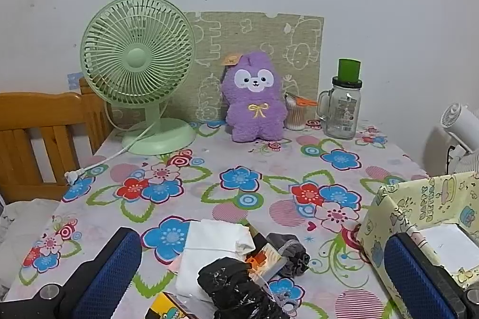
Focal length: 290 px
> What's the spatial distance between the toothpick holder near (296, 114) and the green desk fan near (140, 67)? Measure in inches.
15.2 inches
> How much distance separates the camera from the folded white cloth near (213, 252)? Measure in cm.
28.9 centimetres
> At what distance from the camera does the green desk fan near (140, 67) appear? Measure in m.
0.460 metres
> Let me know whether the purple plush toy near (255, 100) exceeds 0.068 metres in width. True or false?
True
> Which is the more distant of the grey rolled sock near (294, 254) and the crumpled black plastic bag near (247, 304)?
The grey rolled sock
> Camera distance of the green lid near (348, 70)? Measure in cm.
62.3 centimetres
